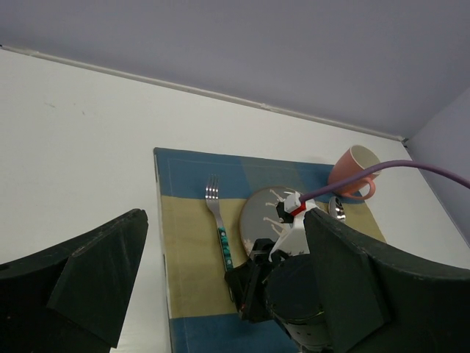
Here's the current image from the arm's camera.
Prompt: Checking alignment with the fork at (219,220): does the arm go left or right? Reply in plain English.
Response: The fork at (219,220) lies to the gripper's left.

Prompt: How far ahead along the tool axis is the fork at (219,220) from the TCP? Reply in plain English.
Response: Only counting the approach direction, the fork at (219,220) is forward of the fingertip plane by 6.8 inches.

